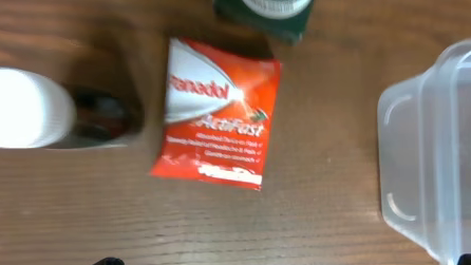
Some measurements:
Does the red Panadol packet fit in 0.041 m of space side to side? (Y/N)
N.
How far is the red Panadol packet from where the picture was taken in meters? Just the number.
0.209
